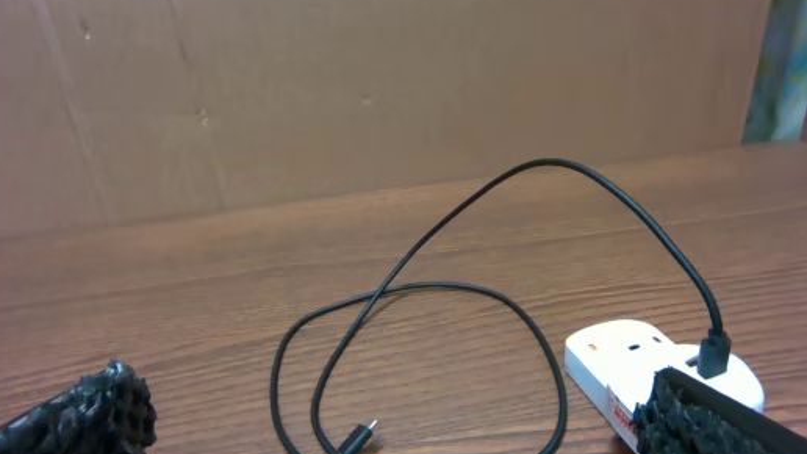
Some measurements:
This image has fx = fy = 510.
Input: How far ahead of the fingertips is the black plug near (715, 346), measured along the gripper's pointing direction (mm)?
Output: 117 millimetres
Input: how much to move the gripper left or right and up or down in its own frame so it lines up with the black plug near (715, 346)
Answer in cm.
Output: right: 14.6 centimetres, down: 8.7 centimetres
